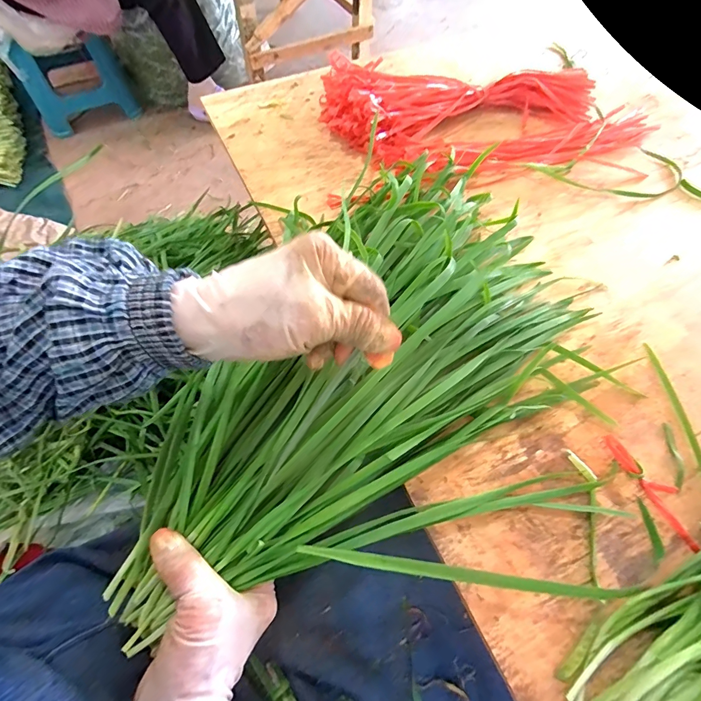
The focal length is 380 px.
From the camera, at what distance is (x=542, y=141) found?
462 millimetres

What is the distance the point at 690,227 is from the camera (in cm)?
41.5

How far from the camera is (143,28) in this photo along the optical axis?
1171 millimetres

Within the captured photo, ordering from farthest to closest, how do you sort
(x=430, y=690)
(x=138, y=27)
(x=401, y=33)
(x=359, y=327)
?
(x=401, y=33), (x=138, y=27), (x=430, y=690), (x=359, y=327)

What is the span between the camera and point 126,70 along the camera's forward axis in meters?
1.270

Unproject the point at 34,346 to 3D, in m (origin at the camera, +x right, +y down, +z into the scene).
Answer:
(-0.152, -0.002, 0.185)

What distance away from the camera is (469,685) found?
0.341 metres

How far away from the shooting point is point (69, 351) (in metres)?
0.175

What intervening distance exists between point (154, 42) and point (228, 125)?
0.968 metres

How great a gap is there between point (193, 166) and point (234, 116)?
81.5 cm

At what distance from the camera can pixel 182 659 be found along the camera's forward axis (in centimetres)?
20.3

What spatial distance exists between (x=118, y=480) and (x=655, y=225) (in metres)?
0.674

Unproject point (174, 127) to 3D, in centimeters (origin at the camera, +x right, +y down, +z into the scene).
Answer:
(-57.5, -72.8, 125.8)

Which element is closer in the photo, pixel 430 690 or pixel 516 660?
pixel 516 660

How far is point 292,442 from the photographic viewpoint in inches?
10.24

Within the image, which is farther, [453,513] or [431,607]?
[431,607]

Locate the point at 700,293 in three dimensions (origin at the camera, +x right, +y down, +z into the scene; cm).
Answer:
(34.1, -5.5, 37.5)

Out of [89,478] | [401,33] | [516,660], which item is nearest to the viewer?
[516,660]

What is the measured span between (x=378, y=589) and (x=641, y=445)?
24.2 cm

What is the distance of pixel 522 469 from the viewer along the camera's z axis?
11.61 inches

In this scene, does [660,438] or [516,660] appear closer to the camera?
[516,660]

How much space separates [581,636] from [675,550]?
0.309ft
